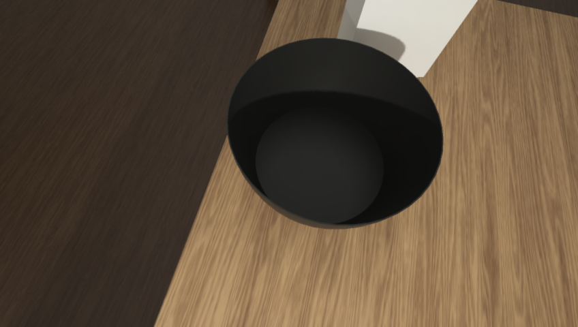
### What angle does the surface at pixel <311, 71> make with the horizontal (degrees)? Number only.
78

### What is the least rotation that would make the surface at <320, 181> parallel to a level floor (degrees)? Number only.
0

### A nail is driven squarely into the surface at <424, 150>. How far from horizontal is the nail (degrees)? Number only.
9

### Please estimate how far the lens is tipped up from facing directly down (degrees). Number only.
24

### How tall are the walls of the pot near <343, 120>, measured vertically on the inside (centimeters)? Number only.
12

